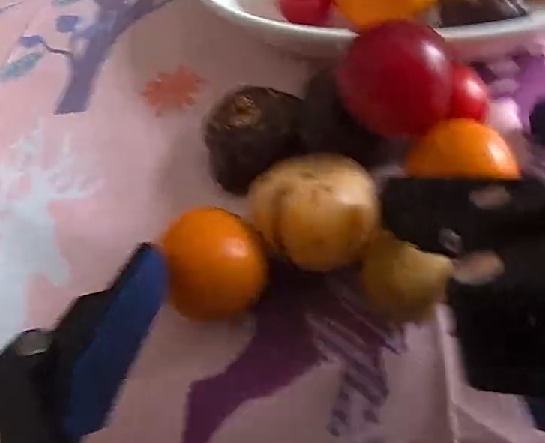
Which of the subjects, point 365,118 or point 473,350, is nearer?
point 473,350

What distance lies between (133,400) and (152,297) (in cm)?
5.7

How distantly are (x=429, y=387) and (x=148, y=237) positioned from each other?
0.374 ft

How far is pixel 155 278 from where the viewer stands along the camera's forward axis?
11.0 cm

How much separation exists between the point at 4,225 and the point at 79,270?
0.055 meters

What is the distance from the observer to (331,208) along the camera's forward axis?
0.413 feet

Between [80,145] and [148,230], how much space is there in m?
0.071

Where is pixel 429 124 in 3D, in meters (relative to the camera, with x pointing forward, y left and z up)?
(0.130, -0.047, 0.028)

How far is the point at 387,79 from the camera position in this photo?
0.405ft

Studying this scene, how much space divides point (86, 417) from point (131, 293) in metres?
0.032

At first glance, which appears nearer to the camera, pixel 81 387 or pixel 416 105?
pixel 81 387

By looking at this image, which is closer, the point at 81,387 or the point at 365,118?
the point at 81,387

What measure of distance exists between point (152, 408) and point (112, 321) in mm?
64

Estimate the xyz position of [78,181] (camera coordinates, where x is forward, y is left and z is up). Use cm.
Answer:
(20.0, 9.0, 1.5)

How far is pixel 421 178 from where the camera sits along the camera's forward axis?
0.109 meters

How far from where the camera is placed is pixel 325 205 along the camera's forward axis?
126mm

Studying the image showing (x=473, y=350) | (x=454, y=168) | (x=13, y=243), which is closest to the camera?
(x=473, y=350)

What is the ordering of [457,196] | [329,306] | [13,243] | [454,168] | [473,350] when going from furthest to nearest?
[13,243]
[329,306]
[454,168]
[457,196]
[473,350]

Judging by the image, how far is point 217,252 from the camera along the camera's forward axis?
0.130 m

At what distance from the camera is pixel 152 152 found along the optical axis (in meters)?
0.200

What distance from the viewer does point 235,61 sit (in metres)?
0.223

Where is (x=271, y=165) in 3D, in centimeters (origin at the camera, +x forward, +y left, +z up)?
(16.8, 0.1, 2.0)

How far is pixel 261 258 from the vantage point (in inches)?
5.39
